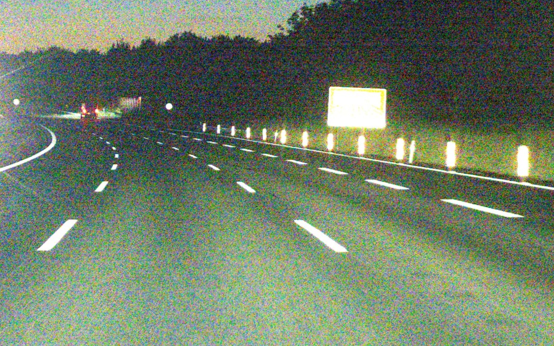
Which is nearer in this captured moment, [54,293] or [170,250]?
[54,293]

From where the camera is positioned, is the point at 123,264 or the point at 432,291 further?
the point at 123,264

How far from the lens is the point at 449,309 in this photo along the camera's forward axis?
13.1 m

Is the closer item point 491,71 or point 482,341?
point 482,341

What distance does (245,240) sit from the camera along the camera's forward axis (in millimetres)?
20902

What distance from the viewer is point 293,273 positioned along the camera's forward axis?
16344 millimetres

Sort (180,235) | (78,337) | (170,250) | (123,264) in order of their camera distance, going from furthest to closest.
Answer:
1. (180,235)
2. (170,250)
3. (123,264)
4. (78,337)

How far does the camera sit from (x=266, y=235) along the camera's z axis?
2191 cm

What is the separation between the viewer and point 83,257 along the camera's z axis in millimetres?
17933

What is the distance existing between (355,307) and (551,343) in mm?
2764

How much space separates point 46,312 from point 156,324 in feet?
3.97

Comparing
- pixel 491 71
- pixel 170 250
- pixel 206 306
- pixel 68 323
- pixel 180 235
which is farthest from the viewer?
pixel 491 71

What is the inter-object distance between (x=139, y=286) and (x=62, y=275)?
46.6 inches

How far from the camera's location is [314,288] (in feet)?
48.5

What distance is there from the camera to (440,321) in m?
12.4

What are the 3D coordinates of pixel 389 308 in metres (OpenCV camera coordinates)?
(0.97, 1.16, 13.36)

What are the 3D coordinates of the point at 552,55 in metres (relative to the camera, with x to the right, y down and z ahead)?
(11.67, -4.93, 65.31)

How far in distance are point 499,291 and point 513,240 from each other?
21.6 feet

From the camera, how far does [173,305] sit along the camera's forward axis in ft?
44.2

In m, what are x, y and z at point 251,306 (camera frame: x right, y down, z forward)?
(-0.22, 1.13, 13.12)

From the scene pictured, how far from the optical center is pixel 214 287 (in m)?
14.8

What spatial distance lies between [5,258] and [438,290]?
5.47 meters

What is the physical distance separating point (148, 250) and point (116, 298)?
200 inches
